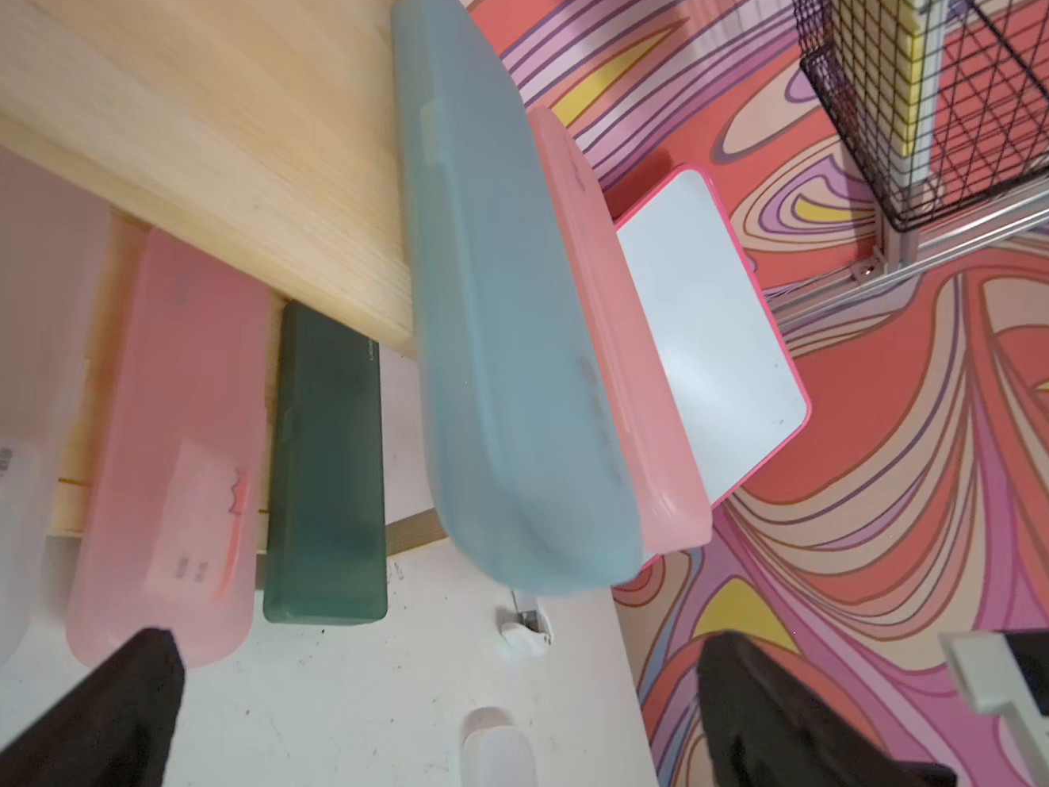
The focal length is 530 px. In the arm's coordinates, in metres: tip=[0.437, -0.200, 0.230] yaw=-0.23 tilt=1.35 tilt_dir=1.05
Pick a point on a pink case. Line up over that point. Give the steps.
Pink case: pixel (170, 539)
Going straight down, the gripper lands at: (26, 762)
Error right in the picture ≈ 0.020 m
Error up in the picture ≈ 0.079 m
Picture right, in the arm's axes = (cos(yaw), sin(yaw)) = (cos(-0.23), sin(-0.23)) = (0.974, -0.228)
Picture up, in the arm's axes = (-sin(yaw), cos(yaw)) = (0.228, 0.974)
Move = error right × picture right + error up × picture up = 0.020 × (0.974, -0.228) + 0.079 × (0.228, 0.974) = (0.037, 0.072) m
Target = tip + move = (0.437, -0.200) + (0.037, 0.072) = (0.474, -0.128) m
Length of the move = √(0.037² + 0.072²) = 0.081 m
Already lined up (within 0.02 m)? 0.081 ≥ 0.02, so no
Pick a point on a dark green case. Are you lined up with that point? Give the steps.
Dark green case: pixel (323, 569)
Going straight down, the gripper lands at: (26, 762)
Error right in the picture ≈ 0.101 m
Error up in the picture ≈ 0.090 m
Picture right, in the arm's axes = (cos(yaw), sin(yaw)) = (cos(-0.23), sin(-0.23)) = (0.974, -0.228)
Picture up, in the arm's axes = (-sin(yaw), cos(yaw)) = (0.228, 0.974)
Move = error right × picture right + error up × picture up = 0.101 × (0.974, -0.228) + 0.090 × (0.228, 0.974) = (0.119, 0.065) m
Target = tip + move = (0.437, -0.200) + (0.119, 0.065) = (0.556, -0.135) m
Length of the move = √(0.119² + 0.065²) = 0.136 m
Lined up (within 0.02 m)? 0.136 ≥ 0.02, so no
